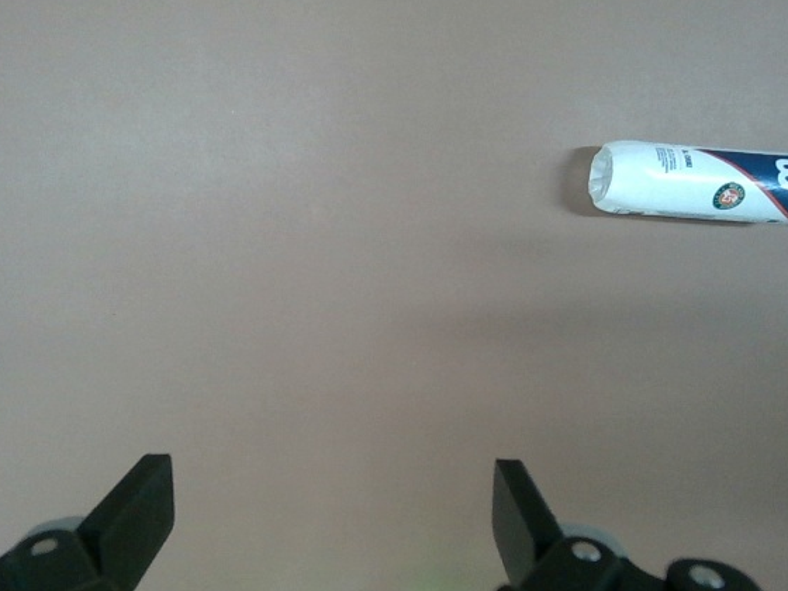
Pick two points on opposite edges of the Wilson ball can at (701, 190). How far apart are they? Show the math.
Real size ≈ 6.9 cm
Edges: (699, 218), (704, 149)
Size in pixels = sqrt((704 - 699)^2 + (218 - 149)^2) = 69 px
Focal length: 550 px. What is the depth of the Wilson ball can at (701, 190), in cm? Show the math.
Distance = focal length * real size / size in pixels = 550 * 6.9 / 69 = 55.0 cm
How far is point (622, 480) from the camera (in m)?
0.677
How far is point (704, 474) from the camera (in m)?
0.676
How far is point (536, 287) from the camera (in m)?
0.633
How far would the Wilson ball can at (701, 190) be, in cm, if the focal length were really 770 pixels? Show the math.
Distance = focal length * real size / size in pixels = 770 * 6.9 / 69 = 77.0 cm
